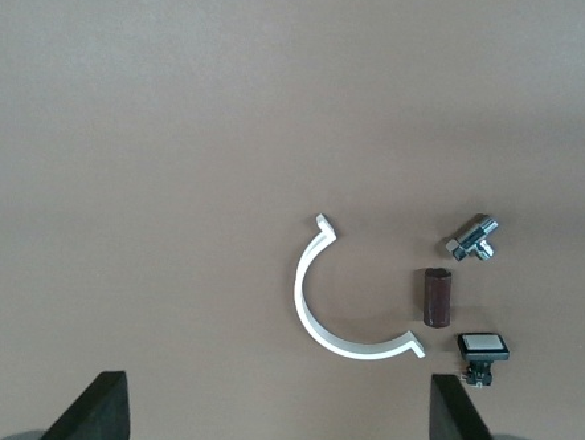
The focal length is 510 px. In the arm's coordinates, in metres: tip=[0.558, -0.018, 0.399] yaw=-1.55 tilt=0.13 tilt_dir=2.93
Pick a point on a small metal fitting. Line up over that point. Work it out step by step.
Small metal fitting: pixel (470, 241)
Going straight down, the gripper lands at: (312, 187)
Gap right in the image ≈ 0.169 m
Gap up in the image ≈ -0.058 m
Image right, in the arm's axes = (cos(yaw), sin(yaw)) = (cos(-1.55), sin(-1.55)) = (0.021, -1.000)
Image up, in the arm's axes = (-sin(yaw), cos(yaw)) = (1.000, 0.021)
Move = gap right · image right + gap up · image up = 0.169 · (0.021, -1.000) + (-0.058) · (1.000, 0.021) = (-0.054, -0.170) m
Target = tip + move = (0.558, -0.018) + (-0.054, -0.170) = (0.504, -0.188) m
Distance to move = √((-0.054)² + (-0.170)²) = 0.178 m
Lined up before moving (within 0.02 m)? 0.178 ≥ 0.02, so no
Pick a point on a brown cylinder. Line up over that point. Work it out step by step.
Brown cylinder: pixel (437, 278)
Going straight down, the gripper lands at: (312, 187)
Gap right in the image ≈ 0.134 m
Gap up in the image ≈ -0.099 m
Image right, in the arm's axes = (cos(yaw), sin(yaw)) = (cos(-1.55), sin(-1.55)) = (0.021, -1.000)
Image up, in the arm's axes = (-sin(yaw), cos(yaw)) = (1.000, 0.021)
Move = gap right · image right + gap up · image up = 0.134 · (0.021, -1.000) + (-0.099) · (1.000, 0.021) = (-0.096, -0.136) m
Target = tip + move = (0.558, -0.018) + (-0.096, -0.136) = (0.462, -0.154) m
Distance to move = √((-0.096)² + (-0.136)²) = 0.166 m
Lined up before moving (within 0.02 m)? 0.166 ≥ 0.02, so no
